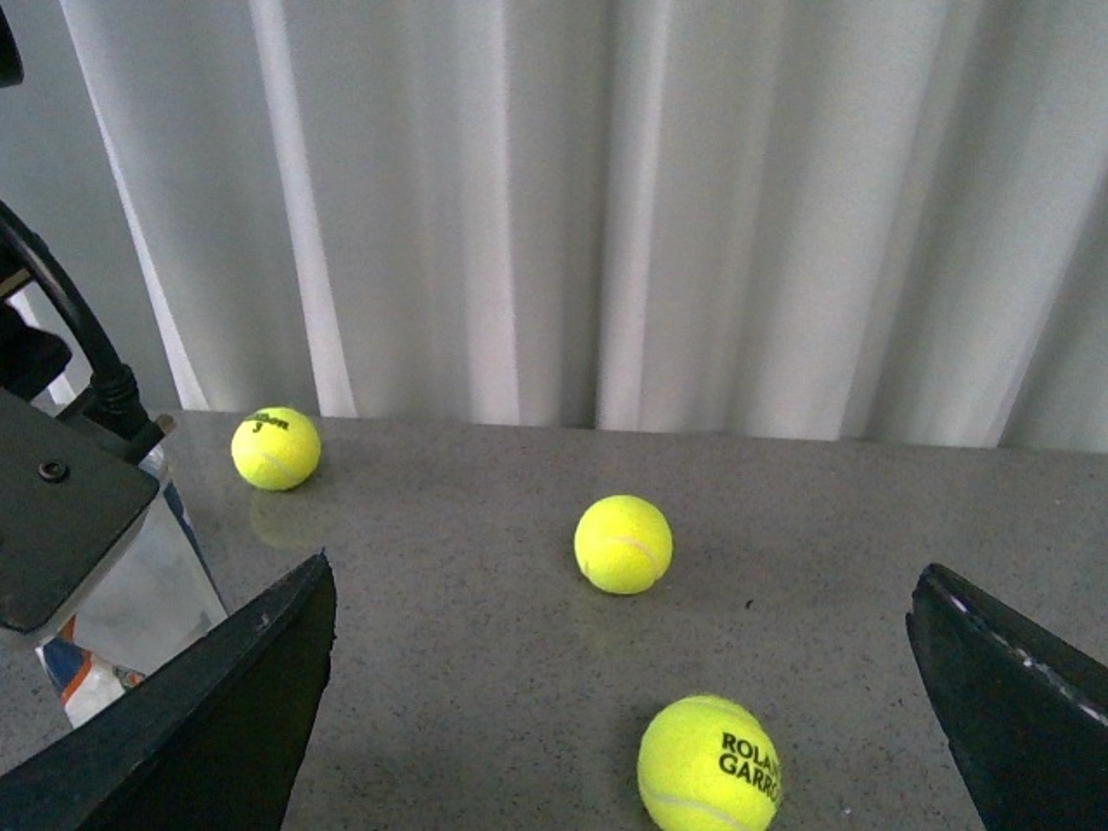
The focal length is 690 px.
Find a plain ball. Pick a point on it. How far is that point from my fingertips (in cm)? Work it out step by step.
Where the fingertips would meet: at (608, 578), depth ≈ 10.0 cm
Plain ball: at (624, 542), depth ≈ 45.4 cm
Forward = object depth − fingertip depth = 45.4 − 10.0 = 35.4 cm
Right of the fingertips ≈ 3.8 cm
Down from the fingertips ≈ 5.6 cm
Total distance = √(forward² + right² + down²) = √(35.4² + 3.8² + 5.6²) = 36.0 cm
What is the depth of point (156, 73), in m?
0.528
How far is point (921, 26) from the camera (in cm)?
48.8
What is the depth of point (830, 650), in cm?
44.7
